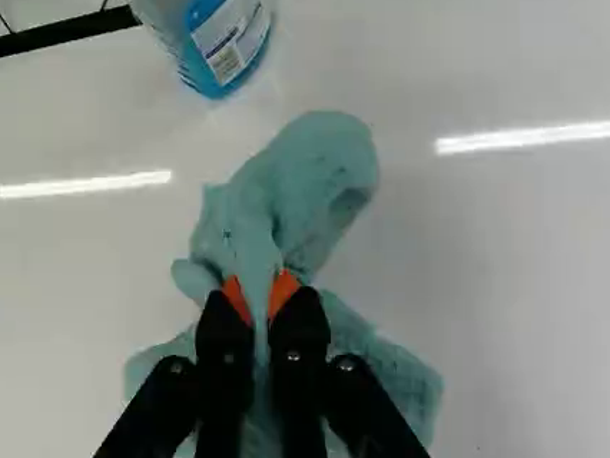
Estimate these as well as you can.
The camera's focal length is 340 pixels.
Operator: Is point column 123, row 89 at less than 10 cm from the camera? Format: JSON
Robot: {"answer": false}
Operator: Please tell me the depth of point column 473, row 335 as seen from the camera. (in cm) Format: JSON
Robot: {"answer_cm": 29.4}
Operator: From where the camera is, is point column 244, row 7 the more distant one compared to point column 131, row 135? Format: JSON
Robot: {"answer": false}
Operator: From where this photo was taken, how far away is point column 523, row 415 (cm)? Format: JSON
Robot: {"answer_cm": 28.2}
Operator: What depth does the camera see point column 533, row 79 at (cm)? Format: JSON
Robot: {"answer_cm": 32.5}
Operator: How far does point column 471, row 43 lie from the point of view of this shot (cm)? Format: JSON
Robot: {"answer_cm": 33.5}
